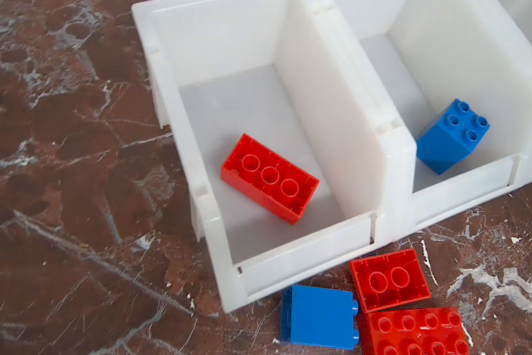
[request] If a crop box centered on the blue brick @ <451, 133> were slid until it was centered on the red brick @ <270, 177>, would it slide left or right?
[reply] left
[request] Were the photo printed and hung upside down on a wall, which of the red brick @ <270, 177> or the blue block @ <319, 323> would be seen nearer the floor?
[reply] the red brick
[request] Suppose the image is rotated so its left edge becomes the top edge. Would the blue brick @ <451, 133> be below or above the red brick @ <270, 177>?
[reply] below
